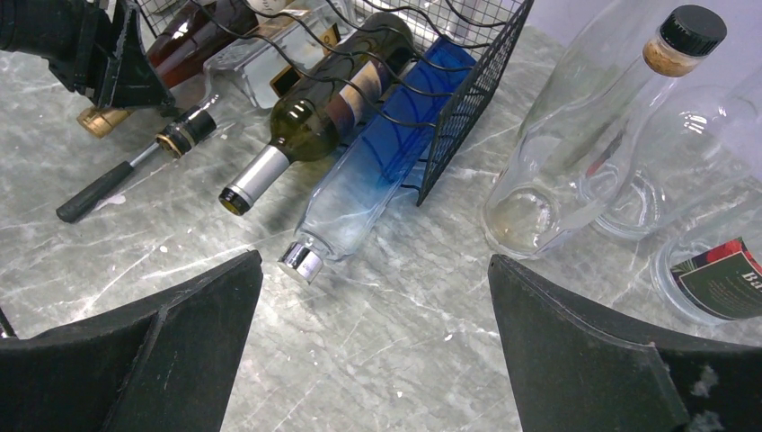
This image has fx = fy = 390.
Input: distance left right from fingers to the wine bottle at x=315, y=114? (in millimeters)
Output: 66 millimeters to the left.
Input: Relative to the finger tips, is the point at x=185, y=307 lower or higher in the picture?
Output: Lower.
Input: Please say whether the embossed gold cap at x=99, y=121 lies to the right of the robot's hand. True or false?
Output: False.
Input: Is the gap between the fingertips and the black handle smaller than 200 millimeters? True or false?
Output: False.
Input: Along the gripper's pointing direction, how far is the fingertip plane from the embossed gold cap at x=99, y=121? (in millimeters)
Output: 244 millimeters.
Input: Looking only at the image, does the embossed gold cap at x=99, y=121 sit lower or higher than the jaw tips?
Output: Higher.
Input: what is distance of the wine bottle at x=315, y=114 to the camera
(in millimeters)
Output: 379 millimeters.
